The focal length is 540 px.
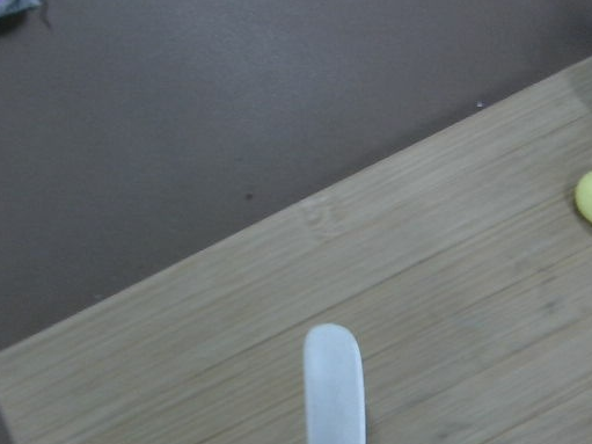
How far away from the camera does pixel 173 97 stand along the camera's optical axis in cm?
23.3

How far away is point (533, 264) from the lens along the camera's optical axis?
0.20 meters

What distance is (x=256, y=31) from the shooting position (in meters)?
0.24

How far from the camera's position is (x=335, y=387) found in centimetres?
15.5

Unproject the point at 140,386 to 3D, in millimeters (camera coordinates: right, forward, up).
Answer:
(-58, 202, -62)

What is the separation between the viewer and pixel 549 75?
0.23m

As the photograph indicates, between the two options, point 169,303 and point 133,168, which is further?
point 133,168

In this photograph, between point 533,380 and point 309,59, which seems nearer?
point 533,380

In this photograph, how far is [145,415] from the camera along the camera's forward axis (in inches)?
7.91

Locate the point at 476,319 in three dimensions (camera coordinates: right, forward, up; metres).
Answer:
(0.067, 0.201, -0.036)

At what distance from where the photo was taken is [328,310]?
20.4 centimetres

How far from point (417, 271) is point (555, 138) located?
76 millimetres

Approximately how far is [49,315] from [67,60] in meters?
0.11

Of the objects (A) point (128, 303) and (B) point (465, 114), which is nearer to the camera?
(A) point (128, 303)

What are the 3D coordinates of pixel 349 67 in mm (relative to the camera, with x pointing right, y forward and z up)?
(23, 232, 67)

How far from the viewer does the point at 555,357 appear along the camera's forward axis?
0.20 metres

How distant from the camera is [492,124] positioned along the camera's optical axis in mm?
211

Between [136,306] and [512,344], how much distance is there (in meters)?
0.14

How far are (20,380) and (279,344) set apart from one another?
100mm

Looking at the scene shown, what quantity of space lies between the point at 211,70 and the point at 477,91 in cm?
11.6

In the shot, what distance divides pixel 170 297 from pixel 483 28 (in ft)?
0.57
